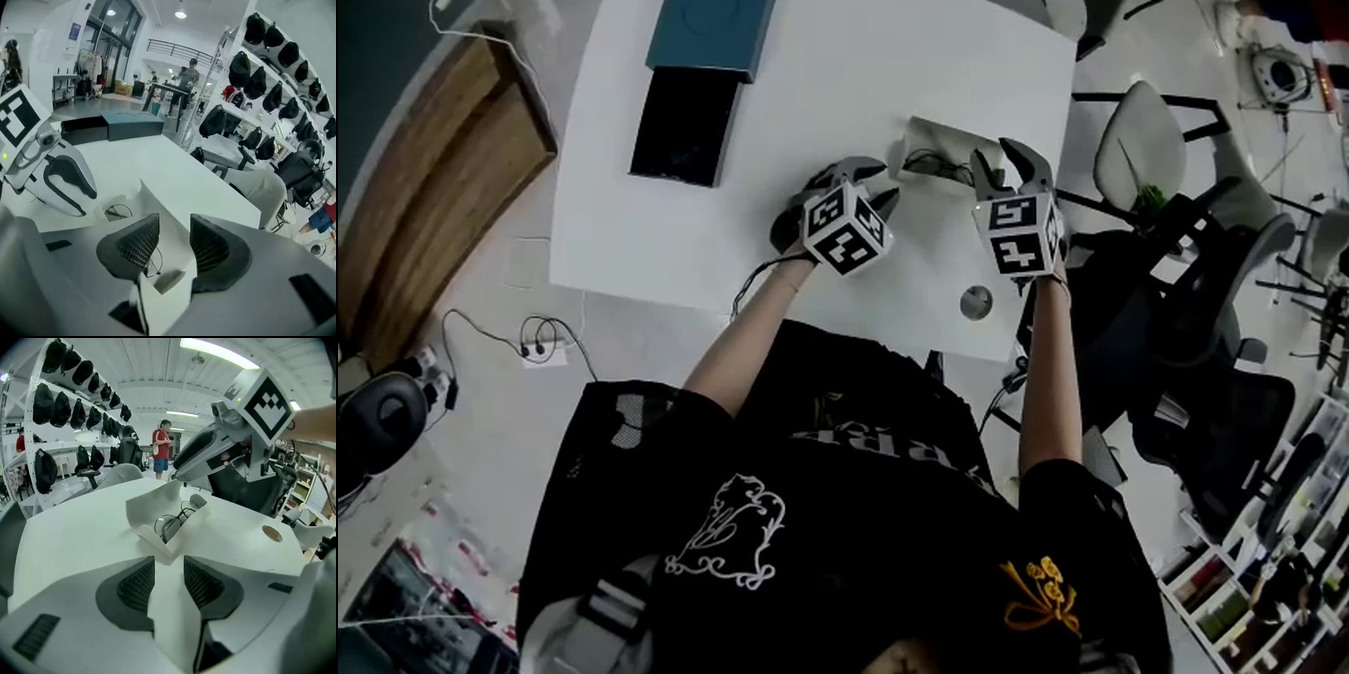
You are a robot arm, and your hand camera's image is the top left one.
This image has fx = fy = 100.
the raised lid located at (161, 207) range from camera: 214 millimeters
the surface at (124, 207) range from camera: 192 millimeters
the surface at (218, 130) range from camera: 678 millimeters
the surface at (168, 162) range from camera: 342 millimeters
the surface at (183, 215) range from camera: 212 millimeters
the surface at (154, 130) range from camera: 449 millimeters
